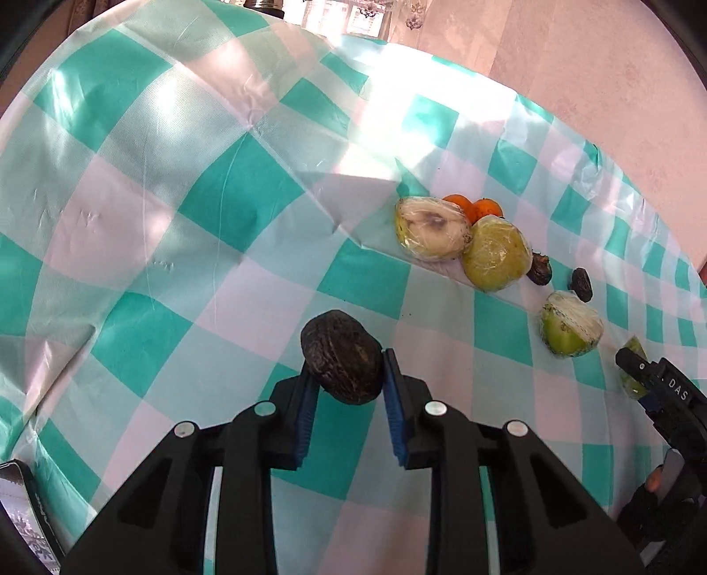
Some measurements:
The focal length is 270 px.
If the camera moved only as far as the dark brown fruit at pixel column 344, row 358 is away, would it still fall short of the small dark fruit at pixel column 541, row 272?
yes
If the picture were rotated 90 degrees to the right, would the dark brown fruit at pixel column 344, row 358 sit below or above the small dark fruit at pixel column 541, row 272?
above
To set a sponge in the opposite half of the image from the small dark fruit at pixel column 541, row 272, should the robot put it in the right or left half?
left
